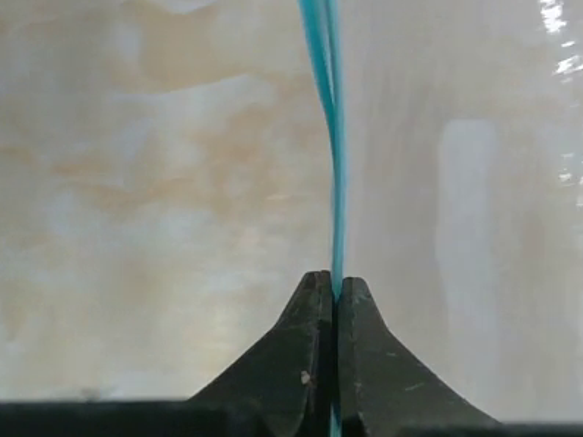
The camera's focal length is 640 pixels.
camera-to-strip near x=326, y=50 distance:
23 cm
pixel x=567, y=46 depth (from camera):
27 cm
the bag near x=523, y=153 camera depth:
27 cm
sensor-to-pixel x=361, y=145 distance:
24 cm
pixel x=486, y=223 z distance from camera:
28 cm
pixel x=213, y=30 camera range:
21 cm
